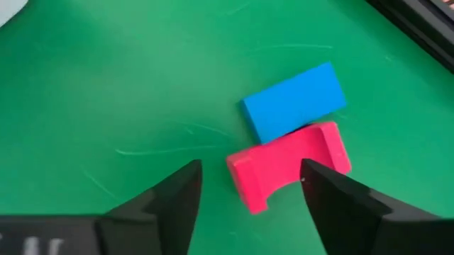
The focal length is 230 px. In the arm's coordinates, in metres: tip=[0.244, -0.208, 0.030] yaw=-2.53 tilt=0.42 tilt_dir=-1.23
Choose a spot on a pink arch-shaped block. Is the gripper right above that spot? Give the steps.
Pink arch-shaped block: at (287, 164)
Going straight down, the gripper lands at: (245, 165)
Error right in the image: about 0.027 m
Error up in the image: about -0.001 m
Image right, in the arm's axes = (cos(yaw), sin(yaw)) = (cos(-2.53), sin(-2.53)) = (-0.819, -0.574)
Image up, in the arm's axes = (-sin(yaw), cos(yaw)) = (0.574, -0.819)
Move = error right * image right + error up * image up = 0.027 * (-0.819, -0.574) + (-0.001) * (0.574, -0.819) = (-0.023, -0.015) m
Goal = tip + move = (0.244, -0.208) + (-0.023, -0.015) = (0.221, -0.223) m
Distance to move = sqrt((-0.023)^2 + (-0.015)^2) = 0.027 m
Lined up (within 0.02 m)? 0.027 >= 0.02, so no
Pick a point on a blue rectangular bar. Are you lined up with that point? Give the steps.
Blue rectangular bar: at (292, 100)
Going straight down, the gripper lands at: (245, 165)
Error right in the image: about 0.030 m
Error up in the image: about 0.036 m
Image right, in the arm's axes = (cos(yaw), sin(yaw)) = (cos(-2.53), sin(-2.53)) = (-0.819, -0.574)
Image up, in the arm's axes = (-sin(yaw), cos(yaw)) = (0.574, -0.819)
Move = error right * image right + error up * image up = 0.030 * (-0.819, -0.574) + 0.036 * (0.574, -0.819) = (-0.004, -0.047) m
Goal = tip + move = (0.244, -0.208) + (-0.004, -0.047) = (0.240, -0.255) m
Distance to move = sqrt((-0.004)^2 + (-0.047)^2) = 0.047 m
Lined up (within 0.02 m)? 0.047 >= 0.02, so no
